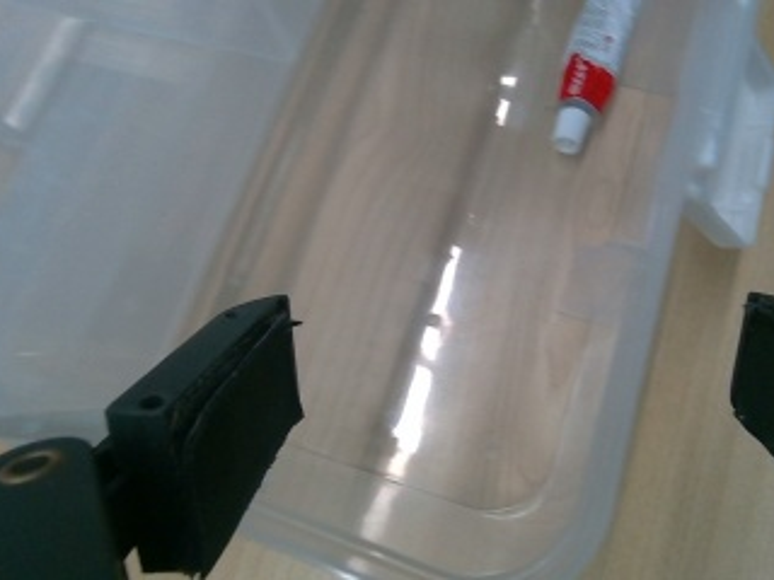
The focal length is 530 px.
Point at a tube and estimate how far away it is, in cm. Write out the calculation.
Pixel: (598, 37)
Edge pixels: (564, 66), (615, 81)
Size in the image = √((615 − 564)² + (81 − 66)²) = 53 px
Actual size ≈ 2.5 cm
Distance = focal length × actual size ÷ size in the image = 530 × 2.5 ÷ 53 = 25.0 cm
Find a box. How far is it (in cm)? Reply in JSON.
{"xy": [216, 153], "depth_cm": 28.6}
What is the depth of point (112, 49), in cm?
31.3
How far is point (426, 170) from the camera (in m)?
0.267
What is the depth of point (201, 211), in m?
0.277
